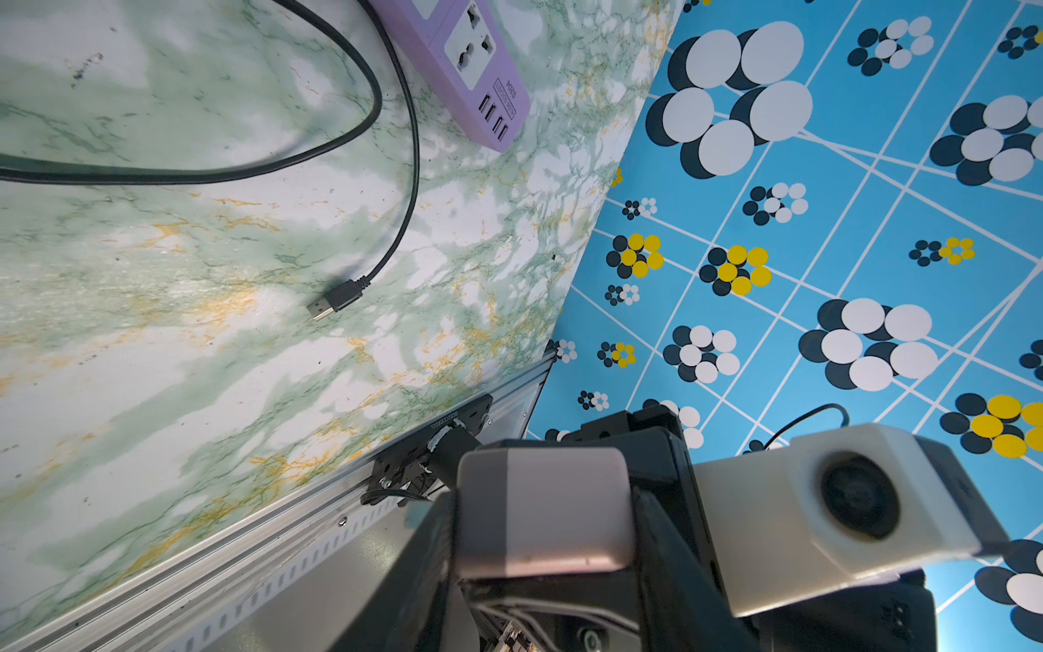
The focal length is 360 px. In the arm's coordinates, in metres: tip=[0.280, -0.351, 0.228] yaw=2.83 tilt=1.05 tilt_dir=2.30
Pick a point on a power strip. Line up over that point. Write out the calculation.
Power strip: at (469, 67)
Spot straight below the gripper: (162, 213)
Offset right in the image ≈ 0.168 m
Offset up in the image ≈ 0.010 m
Image right, in the arm's axes = (cos(yaw), sin(yaw)) = (cos(2.83), sin(2.83)) = (-0.952, 0.307)
Image up, in the arm's axes = (-sin(yaw), cos(yaw)) = (-0.307, -0.952)
Move = offset right × image right + offset up × image up = 0.168 × (-0.952, 0.307) + 0.010 × (-0.307, -0.952) = (-0.163, 0.042) m
Goal = tip + move = (0.280, -0.351) + (-0.163, 0.042) = (0.117, -0.309) m
Distance to move = √((-0.163)² + 0.042²) = 0.168 m
Lined up to begin with (within 0.02 m)? 0.168 ≥ 0.02, so no
